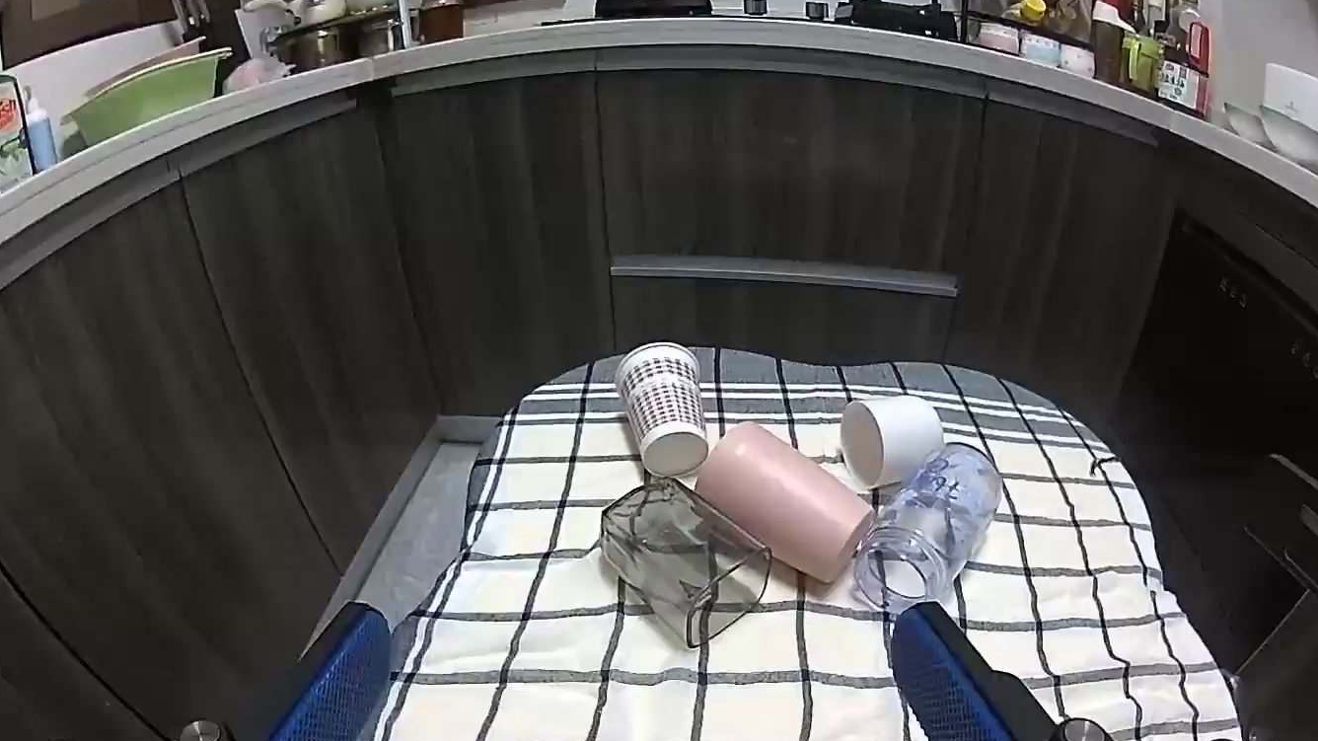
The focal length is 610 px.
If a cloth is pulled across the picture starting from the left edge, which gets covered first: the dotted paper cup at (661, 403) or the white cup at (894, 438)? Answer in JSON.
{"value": "the dotted paper cup"}
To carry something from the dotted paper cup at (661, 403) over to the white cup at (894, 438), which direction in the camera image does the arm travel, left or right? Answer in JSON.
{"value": "right"}
